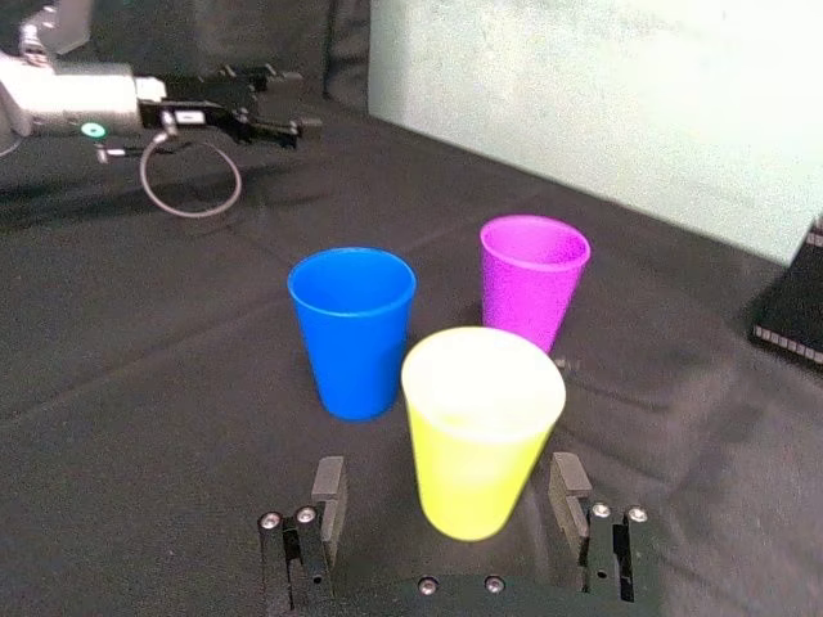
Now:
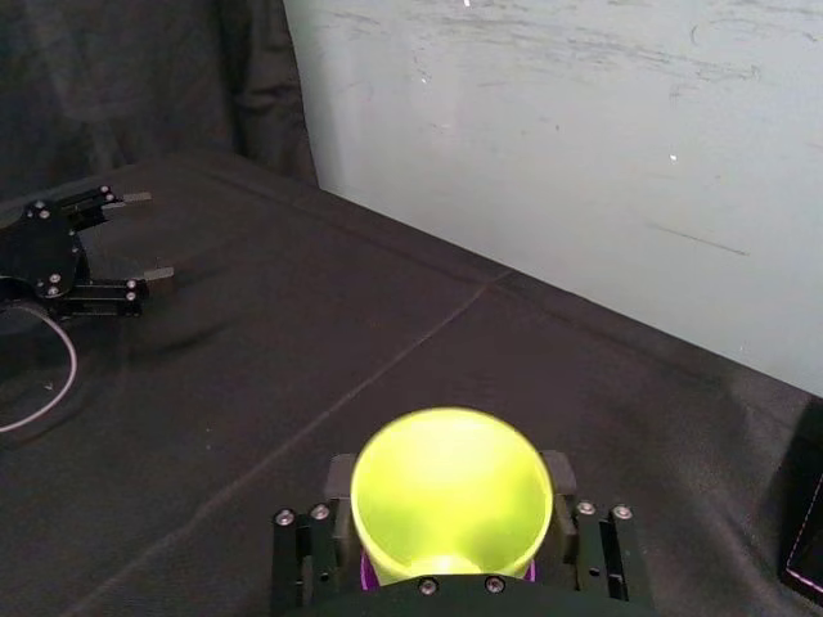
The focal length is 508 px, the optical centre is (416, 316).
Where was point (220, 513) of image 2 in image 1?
hidden
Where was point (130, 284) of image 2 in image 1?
[292, 124]
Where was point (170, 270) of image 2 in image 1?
[319, 122]
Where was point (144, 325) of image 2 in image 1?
[272, 187]
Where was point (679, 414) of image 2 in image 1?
[687, 265]
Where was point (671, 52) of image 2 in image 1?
[707, 29]
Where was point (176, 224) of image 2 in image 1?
hidden
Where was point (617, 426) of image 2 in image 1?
[640, 266]
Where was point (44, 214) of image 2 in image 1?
[232, 74]
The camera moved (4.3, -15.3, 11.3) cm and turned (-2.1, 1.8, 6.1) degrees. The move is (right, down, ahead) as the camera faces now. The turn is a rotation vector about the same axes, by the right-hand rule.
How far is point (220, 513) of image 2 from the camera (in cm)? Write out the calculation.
Match in image 1: hidden, so can't triangulate
Estimated depth ≈ 29.3 cm
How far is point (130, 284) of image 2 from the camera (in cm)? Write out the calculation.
Match in image 1: (292, 124)
Lens distortion: small
Corrected for the turn = (292, 124) rotated by (2.1, -1.8, -6.1) degrees = (252, 116)
Shift in y = 116 - 284 = -168 px
Pixels from centre = 116 - 316 = -200 px
Depth = (focal length × move down - pixels from centre × move ahead) / shift = (508 × (-15.3) - (-200) × 11.3) / (-168) = (-7772.4 - (-2260)) / (-168) = -5512.4 / (-168) = 32.8 cm
